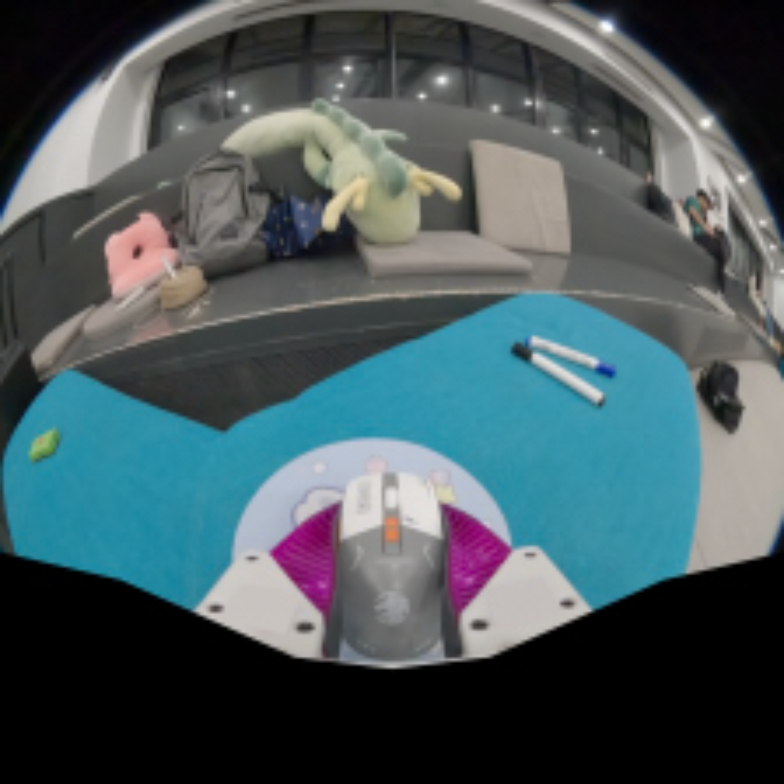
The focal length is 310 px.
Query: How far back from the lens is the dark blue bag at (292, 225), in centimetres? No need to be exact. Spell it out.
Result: Eighty-one centimetres.
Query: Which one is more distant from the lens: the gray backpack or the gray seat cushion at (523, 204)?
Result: The gray seat cushion.
